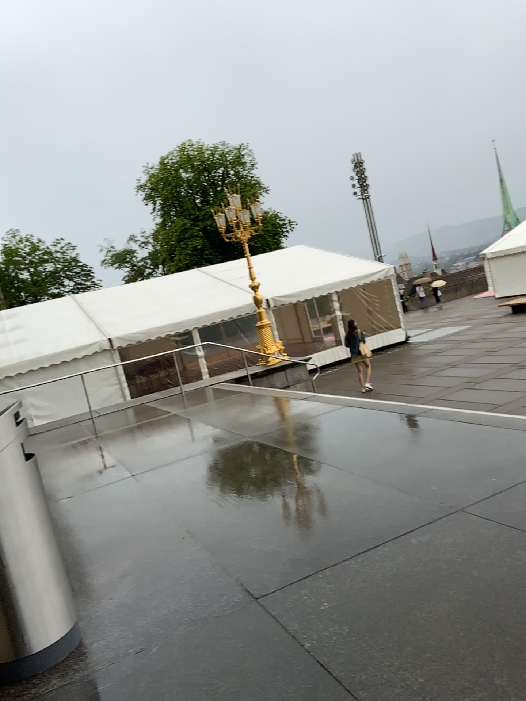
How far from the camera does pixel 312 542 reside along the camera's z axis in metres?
3.54

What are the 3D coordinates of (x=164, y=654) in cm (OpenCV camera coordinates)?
(-46, 142, 271)

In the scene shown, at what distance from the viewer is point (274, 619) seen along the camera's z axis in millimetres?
2793

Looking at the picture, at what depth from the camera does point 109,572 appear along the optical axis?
145 inches

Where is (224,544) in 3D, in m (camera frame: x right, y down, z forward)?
(-0.25, 1.26, 3.76)

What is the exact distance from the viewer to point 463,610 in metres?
2.51

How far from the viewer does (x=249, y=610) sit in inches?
115

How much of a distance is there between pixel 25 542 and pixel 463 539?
7.32ft

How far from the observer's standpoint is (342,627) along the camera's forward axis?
2.60 meters

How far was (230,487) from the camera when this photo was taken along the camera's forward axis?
4.80 m

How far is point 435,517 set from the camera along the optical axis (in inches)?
138

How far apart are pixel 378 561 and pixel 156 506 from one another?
219cm

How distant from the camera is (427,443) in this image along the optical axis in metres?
4.98

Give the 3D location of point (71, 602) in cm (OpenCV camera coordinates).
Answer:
(-108, 142, 329)
